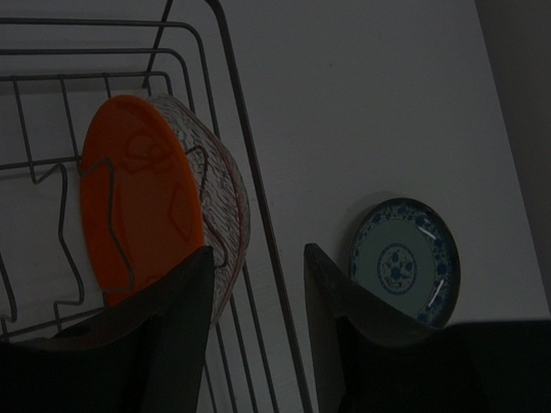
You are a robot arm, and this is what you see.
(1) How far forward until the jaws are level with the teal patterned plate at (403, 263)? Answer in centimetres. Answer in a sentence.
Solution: Looking down the gripper's axis, the fingertips are behind the teal patterned plate at (403, 263) by 14 cm.
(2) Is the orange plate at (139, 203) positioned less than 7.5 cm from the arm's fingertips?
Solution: no
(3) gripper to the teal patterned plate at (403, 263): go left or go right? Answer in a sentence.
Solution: The teal patterned plate at (403, 263) lies to the gripper's right.
